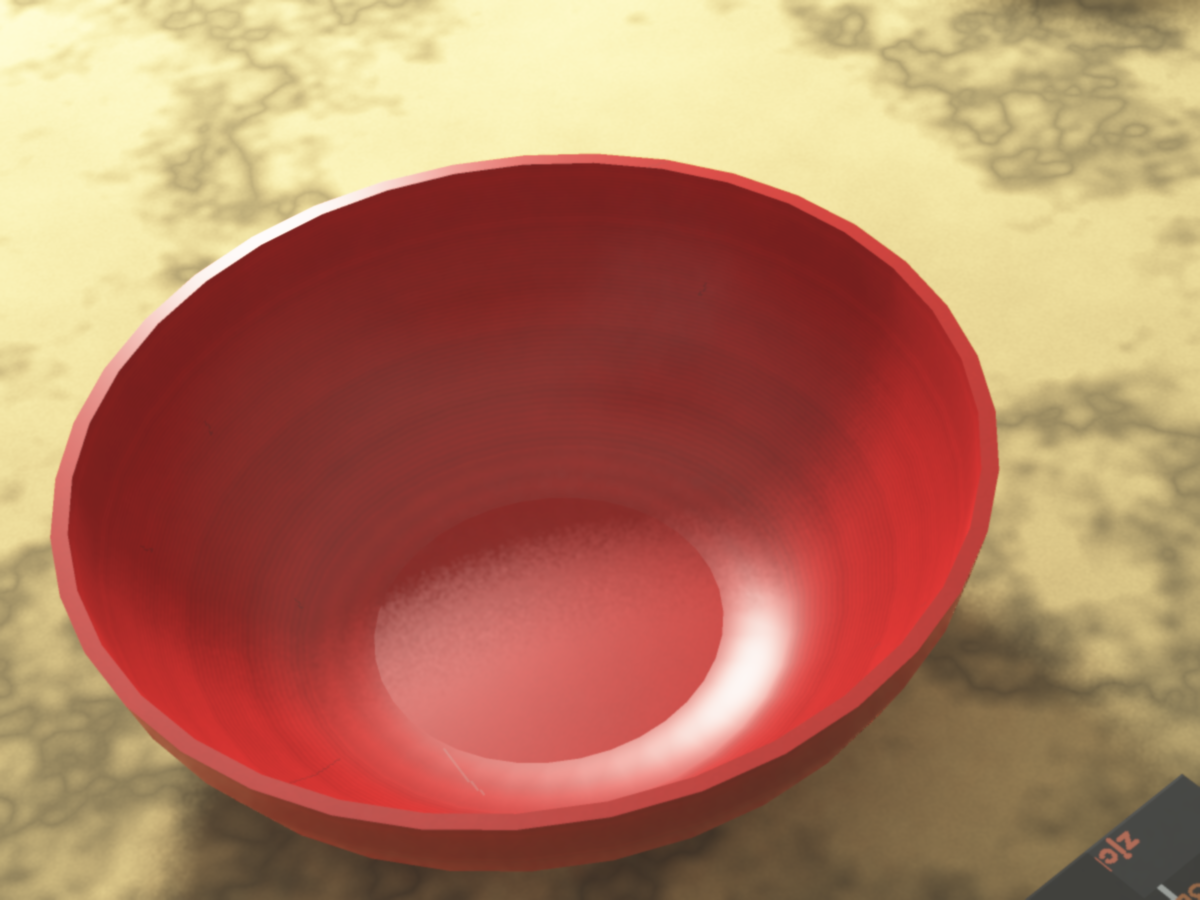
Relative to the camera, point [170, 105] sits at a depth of 59 cm.
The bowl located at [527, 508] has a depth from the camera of 47 cm.
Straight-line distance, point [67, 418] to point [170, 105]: 11 cm.
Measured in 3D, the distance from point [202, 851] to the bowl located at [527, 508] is 9 cm.
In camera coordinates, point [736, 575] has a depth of 46 cm.
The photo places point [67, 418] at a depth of 51 cm.
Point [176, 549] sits 45 cm from the camera.
